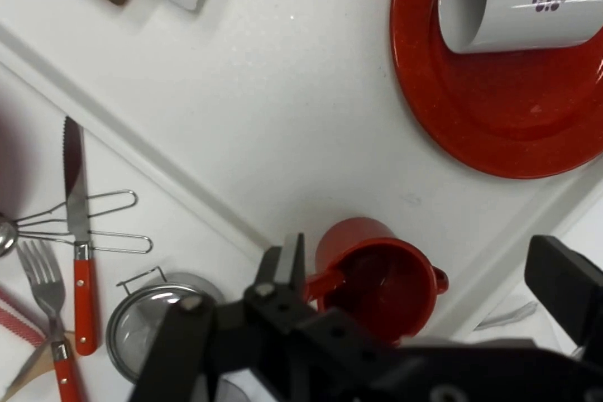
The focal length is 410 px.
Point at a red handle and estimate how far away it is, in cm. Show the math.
Pixel: (84, 272)
Edges: (84, 260), (87, 354)
Size in pixels = sqrt((87 - 84)**2 + (354 - 260)**2) = 94 px
Real size ~ 8.1 cm
Distance = focal length * real size / size in pixels = 410 * 8.1 / 94 = 35.3 cm
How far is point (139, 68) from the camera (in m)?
0.318
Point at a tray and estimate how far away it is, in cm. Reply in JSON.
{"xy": [238, 94], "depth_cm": 33.1}
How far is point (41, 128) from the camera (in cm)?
31.7
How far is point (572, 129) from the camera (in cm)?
36.4
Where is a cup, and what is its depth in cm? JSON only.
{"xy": [486, 25], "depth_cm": 27.4}
